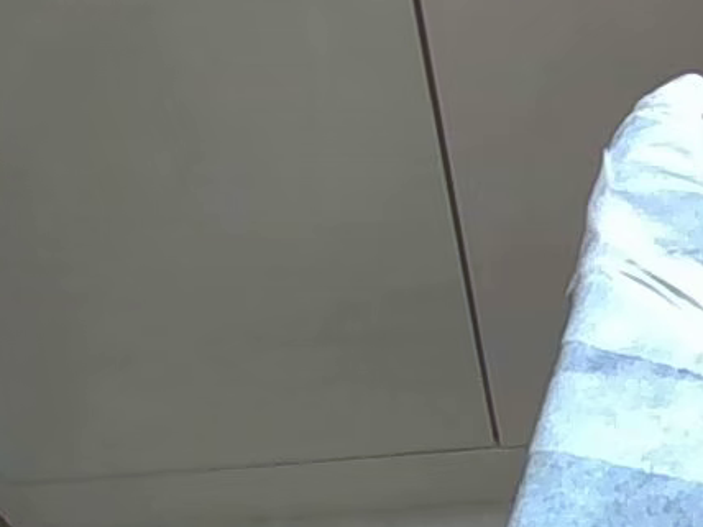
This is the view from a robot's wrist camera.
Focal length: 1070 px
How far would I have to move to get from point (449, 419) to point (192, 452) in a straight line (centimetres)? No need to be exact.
roughly 26 cm

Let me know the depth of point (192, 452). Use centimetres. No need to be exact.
roughly 116 cm

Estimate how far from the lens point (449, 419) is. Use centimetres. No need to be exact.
roughly 108 cm

